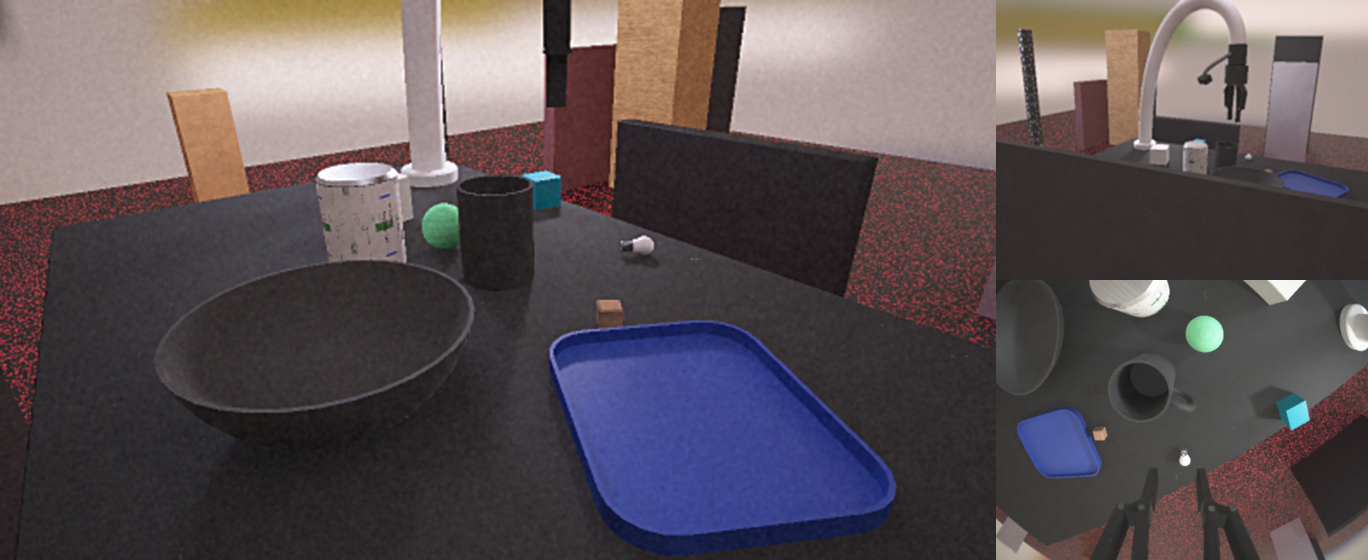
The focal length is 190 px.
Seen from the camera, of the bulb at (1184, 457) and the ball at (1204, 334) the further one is the bulb.
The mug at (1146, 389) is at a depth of 29.3 cm.
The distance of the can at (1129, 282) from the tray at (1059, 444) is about 33.8 cm.
